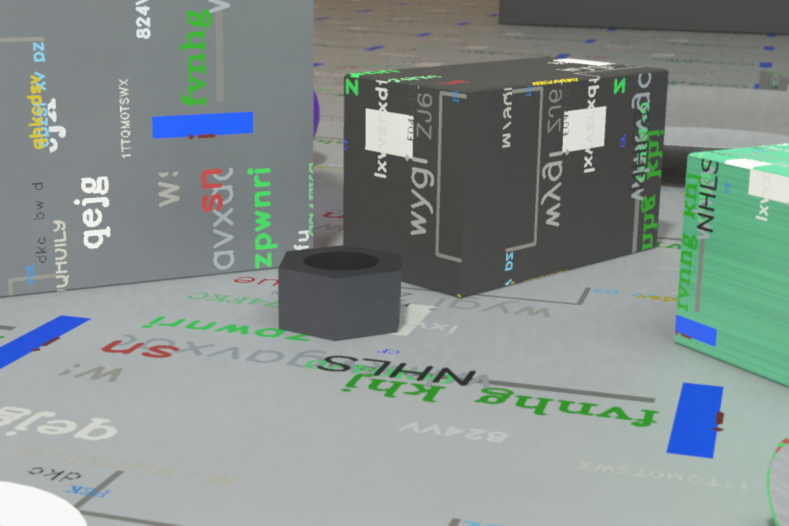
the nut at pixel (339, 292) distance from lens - 40.6 centimetres.
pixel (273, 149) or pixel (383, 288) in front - Pixel (383, 288).
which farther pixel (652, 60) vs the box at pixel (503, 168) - Pixel (652, 60).
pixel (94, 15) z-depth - 44.2 centimetres.
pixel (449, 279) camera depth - 46.0 centimetres.
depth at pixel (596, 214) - 50.3 centimetres.
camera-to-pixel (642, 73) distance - 50.6 centimetres.
